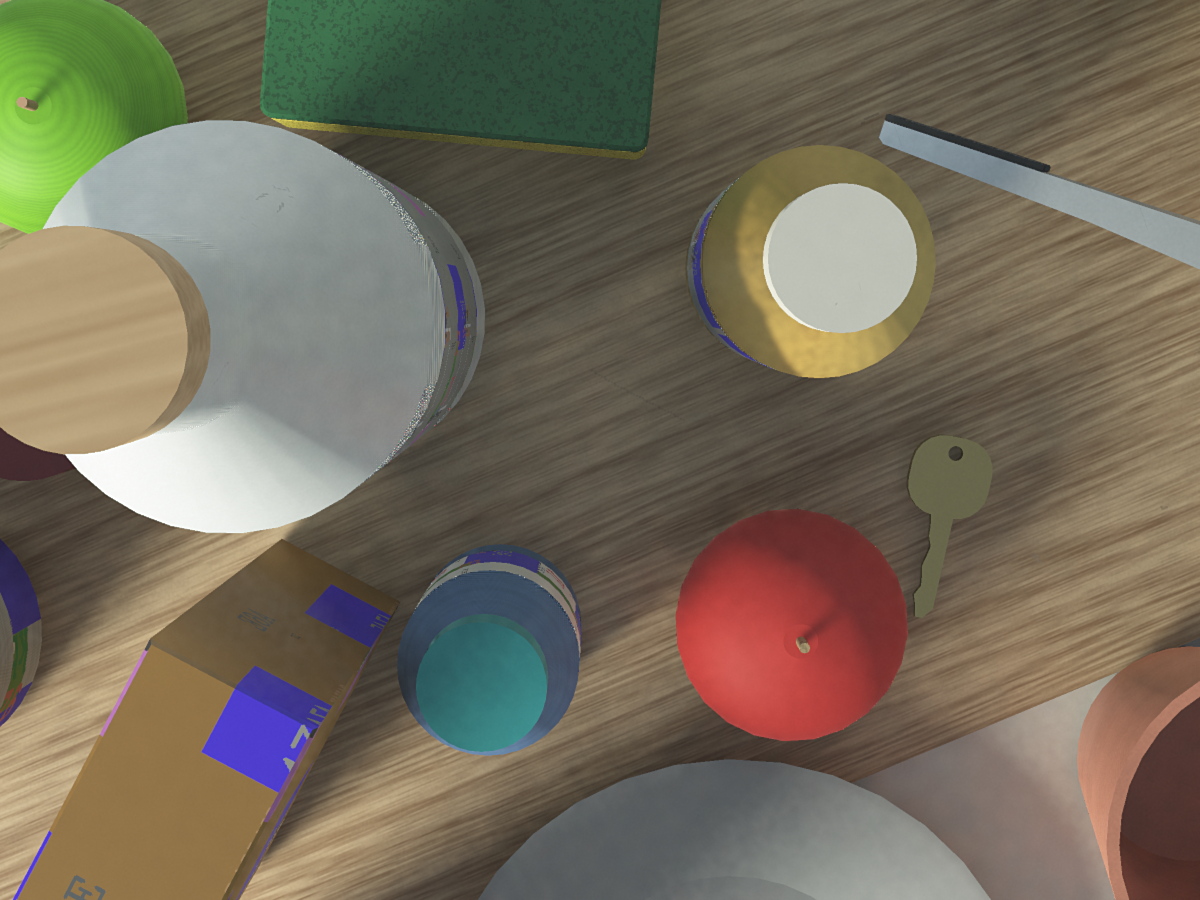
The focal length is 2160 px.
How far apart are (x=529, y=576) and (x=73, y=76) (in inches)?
6.48

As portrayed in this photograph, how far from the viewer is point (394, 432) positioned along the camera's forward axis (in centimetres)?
39.6

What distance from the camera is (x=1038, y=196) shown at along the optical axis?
1.476ft

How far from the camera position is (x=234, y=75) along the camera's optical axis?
0.578 metres

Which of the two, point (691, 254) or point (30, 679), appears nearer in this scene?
point (691, 254)

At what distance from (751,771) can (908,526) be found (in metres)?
0.079

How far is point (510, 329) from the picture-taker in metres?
0.583

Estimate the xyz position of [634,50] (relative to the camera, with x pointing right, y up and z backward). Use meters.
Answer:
(0.009, 0.100, -0.542)

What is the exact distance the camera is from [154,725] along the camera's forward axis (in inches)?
16.34

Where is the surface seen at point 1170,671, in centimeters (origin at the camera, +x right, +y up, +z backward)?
(14.2, -5.5, -53.7)

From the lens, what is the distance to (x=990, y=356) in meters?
0.584

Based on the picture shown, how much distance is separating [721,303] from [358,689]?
6.96 inches

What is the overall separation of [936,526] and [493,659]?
0.149 meters

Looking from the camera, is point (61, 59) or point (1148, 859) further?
point (1148, 859)

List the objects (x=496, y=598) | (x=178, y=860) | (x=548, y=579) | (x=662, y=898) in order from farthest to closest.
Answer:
(x=662, y=898), (x=548, y=579), (x=496, y=598), (x=178, y=860)

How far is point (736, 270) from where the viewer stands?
1.525ft

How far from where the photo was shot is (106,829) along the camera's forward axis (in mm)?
417
